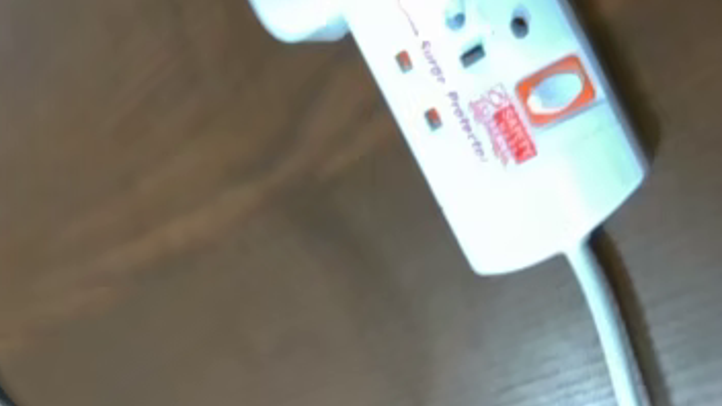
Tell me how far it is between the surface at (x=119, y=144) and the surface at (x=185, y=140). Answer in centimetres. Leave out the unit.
4.5
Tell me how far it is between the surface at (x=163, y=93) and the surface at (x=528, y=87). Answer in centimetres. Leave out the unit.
18.6
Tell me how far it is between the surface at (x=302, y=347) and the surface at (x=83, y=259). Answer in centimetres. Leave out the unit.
15.2
